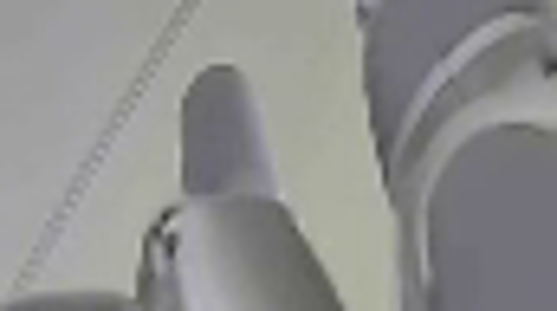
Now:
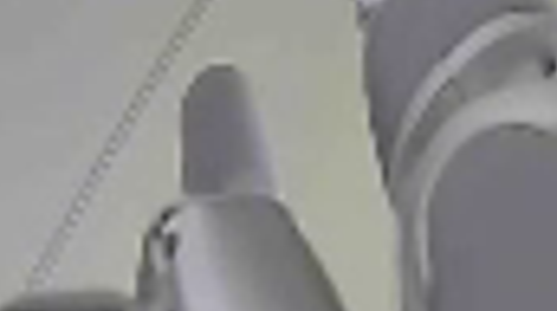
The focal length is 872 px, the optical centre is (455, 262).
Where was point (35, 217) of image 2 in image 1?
[27, 209]
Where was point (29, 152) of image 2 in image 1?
[19, 148]
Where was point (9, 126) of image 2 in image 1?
[0, 122]
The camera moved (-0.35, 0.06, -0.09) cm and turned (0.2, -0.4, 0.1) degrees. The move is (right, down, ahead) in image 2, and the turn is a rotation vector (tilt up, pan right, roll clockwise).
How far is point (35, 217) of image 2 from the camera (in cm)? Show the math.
Match in image 1: (27, 209)
Lens distortion: too large to triangulate
Estimated depth ≈ 104.3 cm
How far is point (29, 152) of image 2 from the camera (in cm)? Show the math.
Match in image 1: (19, 148)
Lens distortion: too large to triangulate
Estimated depth ≈ 102.8 cm
